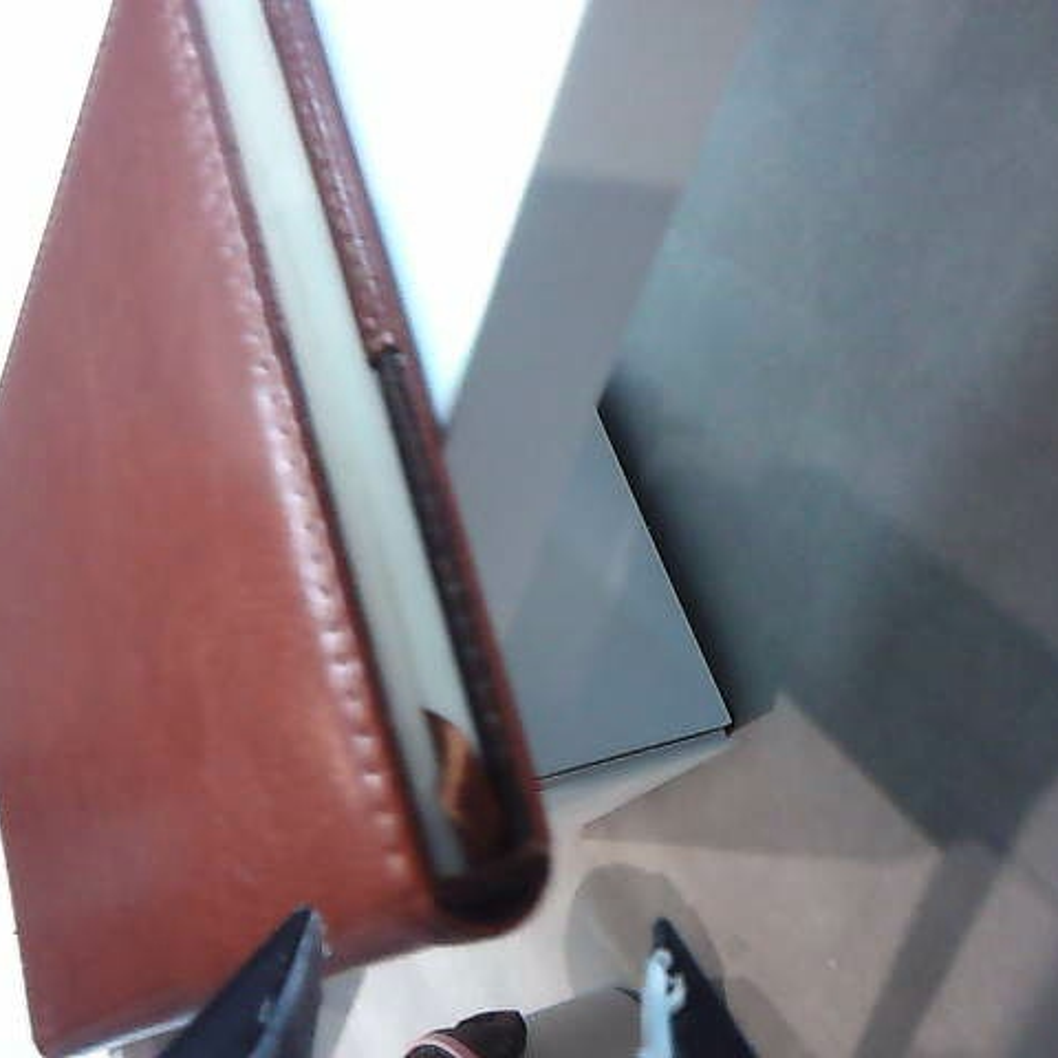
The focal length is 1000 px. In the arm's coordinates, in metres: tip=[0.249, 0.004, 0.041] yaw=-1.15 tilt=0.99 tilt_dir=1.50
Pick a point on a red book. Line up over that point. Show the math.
Red book: at (186, 574)
Where the gripper would land: (476, 916)
Gap right in the picture ≈ -0.065 m
Gap up in the picture ≈ 0.023 m
Picture right, in the arm's axes = (cos(yaw), sin(yaw)) = (cos(-1.15), sin(-1.15)) = (0.408, -0.913)
Picture up, in the arm's axes = (-sin(yaw), cos(yaw)) = (0.913, 0.408)
Move = gap right · picture right + gap up · picture up = -0.065 · (0.408, -0.913) + 0.023 · (0.913, 0.408) = (-0.006, 0.069) m
Goal = tip + move = (0.249, 0.004) + (-0.006, 0.069) = (0.243, 0.073) m
Length of the move = √((-0.006)² + 0.069²) = 0.069 m
Lined up to begin with (within 0.02 m)? 0.069 ≥ 0.02, so no
